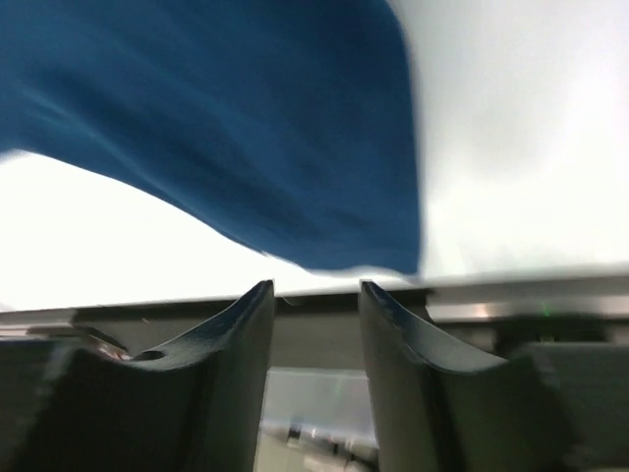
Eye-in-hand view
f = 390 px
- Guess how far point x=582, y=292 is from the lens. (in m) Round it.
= 0.21
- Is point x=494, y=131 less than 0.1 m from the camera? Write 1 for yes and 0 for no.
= 0
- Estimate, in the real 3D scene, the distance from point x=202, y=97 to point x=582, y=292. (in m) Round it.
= 0.23
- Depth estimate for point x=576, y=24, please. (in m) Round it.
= 0.12
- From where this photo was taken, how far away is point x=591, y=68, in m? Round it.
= 0.12
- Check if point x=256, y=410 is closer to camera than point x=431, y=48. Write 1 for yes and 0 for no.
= 1
